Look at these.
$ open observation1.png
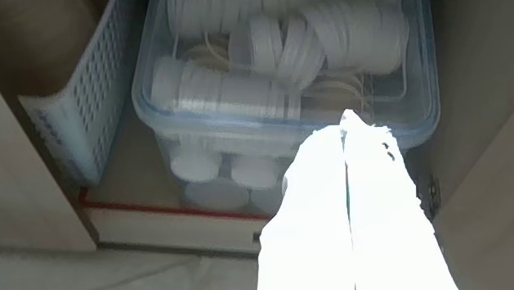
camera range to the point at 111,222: 0.651 m
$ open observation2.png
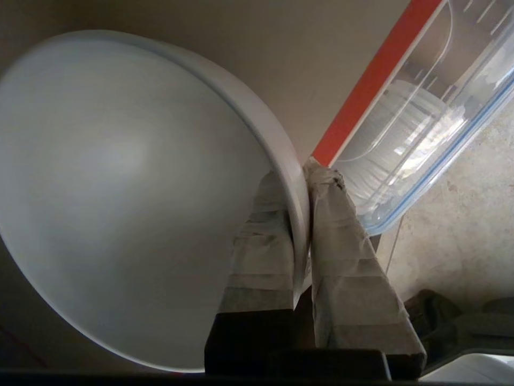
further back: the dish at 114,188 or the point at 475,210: The point at 475,210
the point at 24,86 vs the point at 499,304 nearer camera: The point at 24,86
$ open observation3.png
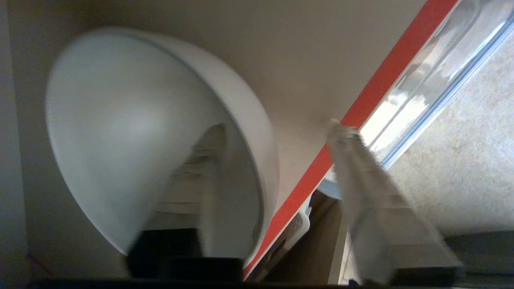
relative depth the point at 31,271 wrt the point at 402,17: 0.281 m
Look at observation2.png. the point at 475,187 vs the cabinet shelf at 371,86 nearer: The cabinet shelf at 371,86
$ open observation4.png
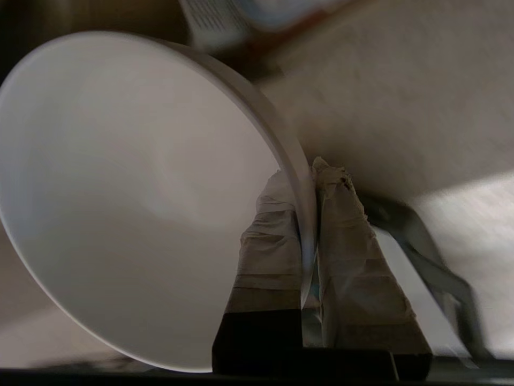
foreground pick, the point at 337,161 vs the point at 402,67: The point at 402,67
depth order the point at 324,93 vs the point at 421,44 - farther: The point at 324,93
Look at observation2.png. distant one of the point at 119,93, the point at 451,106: The point at 451,106
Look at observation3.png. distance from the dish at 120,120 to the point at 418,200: 0.662 m
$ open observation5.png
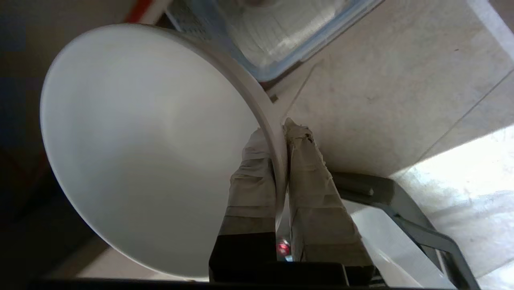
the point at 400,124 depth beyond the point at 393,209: 0.119 m
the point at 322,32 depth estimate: 0.315 m
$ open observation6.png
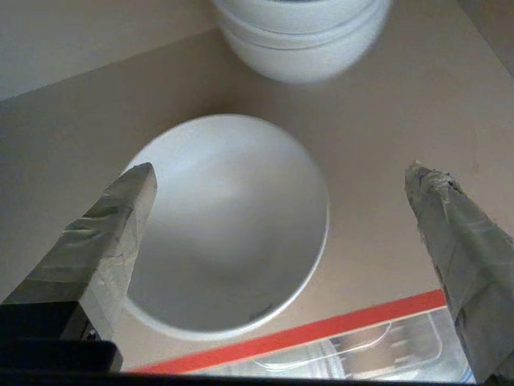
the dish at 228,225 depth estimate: 0.221 m
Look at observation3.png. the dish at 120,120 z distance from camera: 0.125 m
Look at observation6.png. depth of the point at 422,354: 0.355 m
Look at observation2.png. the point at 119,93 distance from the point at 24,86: 0.031 m
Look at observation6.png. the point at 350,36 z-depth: 0.190 m
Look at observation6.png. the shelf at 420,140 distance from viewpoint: 0.230 m
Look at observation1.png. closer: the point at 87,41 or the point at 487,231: The point at 487,231
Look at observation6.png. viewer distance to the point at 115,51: 0.297 m
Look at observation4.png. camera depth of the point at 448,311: 0.511 m
